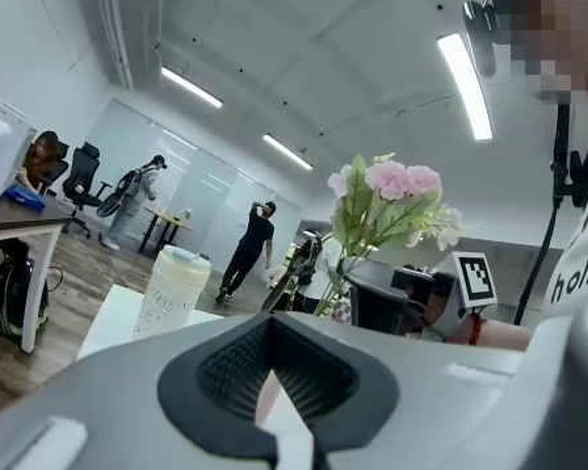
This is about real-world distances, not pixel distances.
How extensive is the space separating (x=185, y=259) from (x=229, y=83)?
14.270 feet

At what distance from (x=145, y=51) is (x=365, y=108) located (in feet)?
14.71

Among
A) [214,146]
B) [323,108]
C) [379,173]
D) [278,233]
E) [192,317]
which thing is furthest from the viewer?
[278,233]

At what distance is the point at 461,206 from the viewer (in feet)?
10.70

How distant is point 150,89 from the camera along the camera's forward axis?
2.99m

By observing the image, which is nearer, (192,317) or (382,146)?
(192,317)

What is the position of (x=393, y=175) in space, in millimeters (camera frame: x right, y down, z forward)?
(95, -55, 174)

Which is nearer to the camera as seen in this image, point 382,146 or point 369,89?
point 369,89

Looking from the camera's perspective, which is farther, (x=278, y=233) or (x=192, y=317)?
(x=278, y=233)

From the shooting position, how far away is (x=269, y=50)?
239.8 centimetres

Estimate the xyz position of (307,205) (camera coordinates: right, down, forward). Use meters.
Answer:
(0.405, -0.854, 5.688)

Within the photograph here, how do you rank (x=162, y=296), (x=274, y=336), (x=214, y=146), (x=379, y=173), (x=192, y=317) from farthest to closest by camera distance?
(x=214, y=146) > (x=192, y=317) > (x=162, y=296) > (x=379, y=173) > (x=274, y=336)

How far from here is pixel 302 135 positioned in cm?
431.0

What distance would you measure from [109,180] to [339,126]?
480.2cm

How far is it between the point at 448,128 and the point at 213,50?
14.264 ft

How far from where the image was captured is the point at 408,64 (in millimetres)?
1924

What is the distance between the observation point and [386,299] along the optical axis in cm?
19.3

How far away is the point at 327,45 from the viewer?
6.807 ft

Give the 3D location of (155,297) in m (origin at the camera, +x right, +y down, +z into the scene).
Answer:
(-0.211, 0.101, 0.260)

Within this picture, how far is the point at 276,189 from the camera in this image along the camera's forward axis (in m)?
5.05

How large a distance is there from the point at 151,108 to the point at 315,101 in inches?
137.19

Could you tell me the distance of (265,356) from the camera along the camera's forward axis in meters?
0.10

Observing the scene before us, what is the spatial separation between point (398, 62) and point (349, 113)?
4.533 ft
